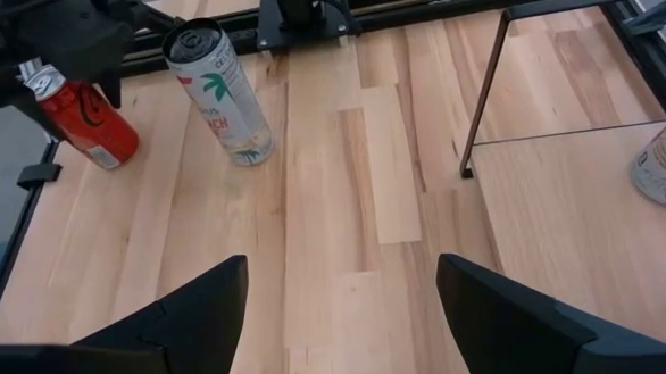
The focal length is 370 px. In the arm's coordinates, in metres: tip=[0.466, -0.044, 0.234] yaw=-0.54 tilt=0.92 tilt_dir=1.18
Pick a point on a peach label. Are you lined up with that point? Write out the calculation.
Peach label: at (222, 97)
Going straight down, the gripper lands at: (380, 370)
Offset right in the image ≈ -0.119 m
Offset up in the image ≈ 0.219 m
Image right, in the arm's axes = (cos(yaw), sin(yaw)) = (cos(-0.54), sin(-0.54)) = (0.858, -0.514)
Image up, in the arm's axes = (-sin(yaw), cos(yaw)) = (0.514, 0.858)
Move = offset right × image right + offset up × image up = -0.119 × (0.858, -0.514) + 0.219 × (0.514, 0.858) = (0.010, 0.249) m
Goal = tip + move = (0.466, -0.044) + (0.010, 0.249) = (0.476, 0.205) m
Distance to move = √(0.010² + 0.249²) = 0.249 m
Lined up (within 0.02 m)? 0.249 ≥ 0.02, so no
